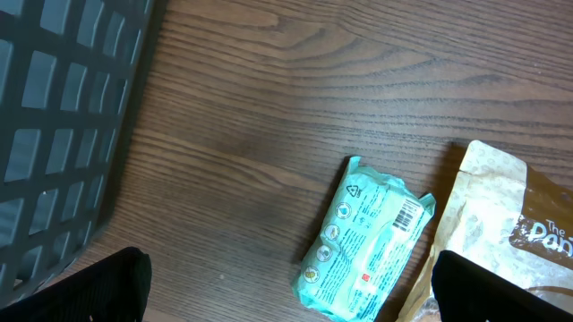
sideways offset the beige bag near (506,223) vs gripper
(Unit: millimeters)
The arm's lateral step to align the jaws with the beige bag near (506,223) is 151 mm right.
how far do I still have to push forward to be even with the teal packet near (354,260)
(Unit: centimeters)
The approach depth from the fingertips to the teal packet near (354,260) is about 10.0 cm.
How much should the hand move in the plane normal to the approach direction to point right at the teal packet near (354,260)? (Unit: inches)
To line the gripper up with the teal packet near (354,260) in its own frame, it should move 2.1 in right and 3.8 in down.
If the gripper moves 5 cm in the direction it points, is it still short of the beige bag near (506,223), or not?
yes
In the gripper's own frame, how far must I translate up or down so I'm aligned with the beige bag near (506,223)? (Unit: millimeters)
The up/down move of the end effector in its own frame that lines it up with the beige bag near (506,223) is 52 mm down.
